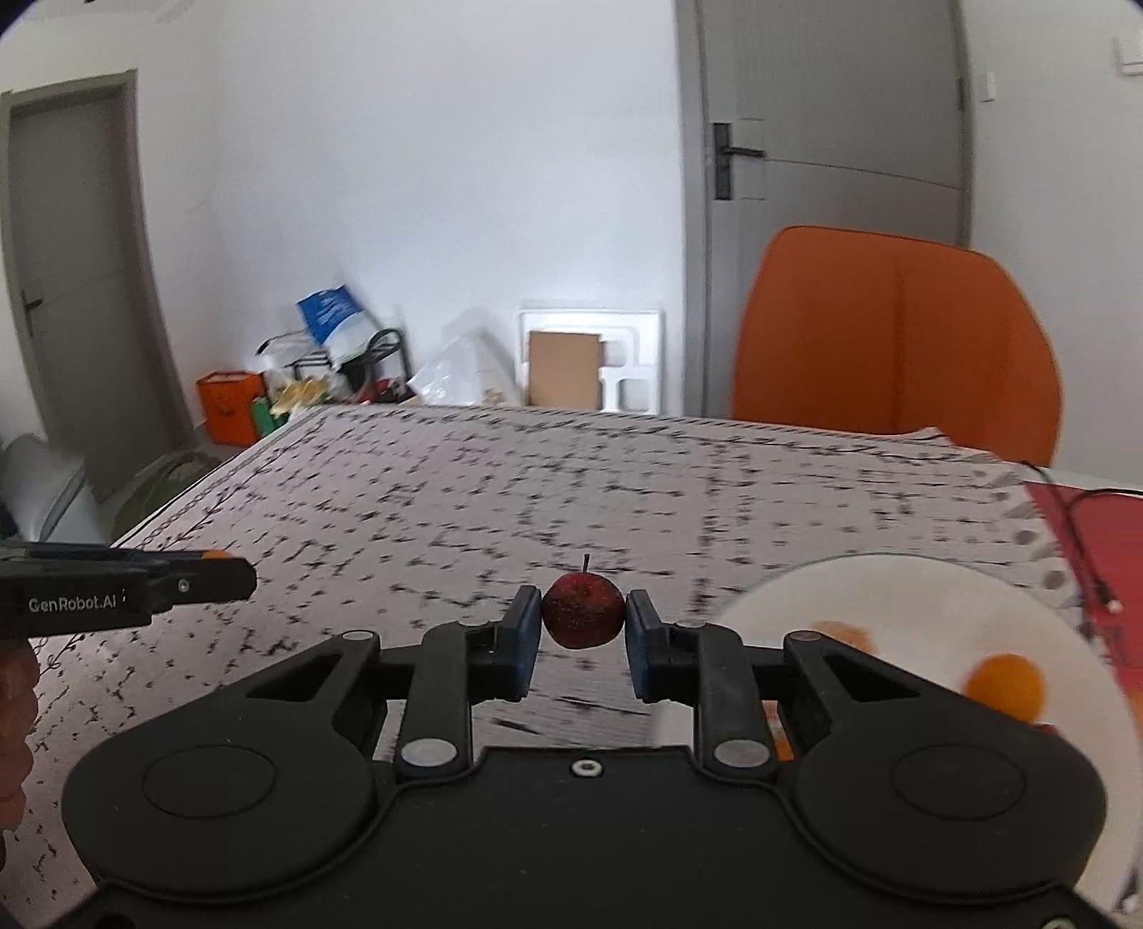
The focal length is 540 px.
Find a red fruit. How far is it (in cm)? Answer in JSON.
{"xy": [585, 611], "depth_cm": 12.8}
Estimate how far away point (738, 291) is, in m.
1.47
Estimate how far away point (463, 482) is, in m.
0.37
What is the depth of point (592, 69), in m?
1.24
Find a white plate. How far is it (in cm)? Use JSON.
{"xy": [934, 617], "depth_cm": 19.8}
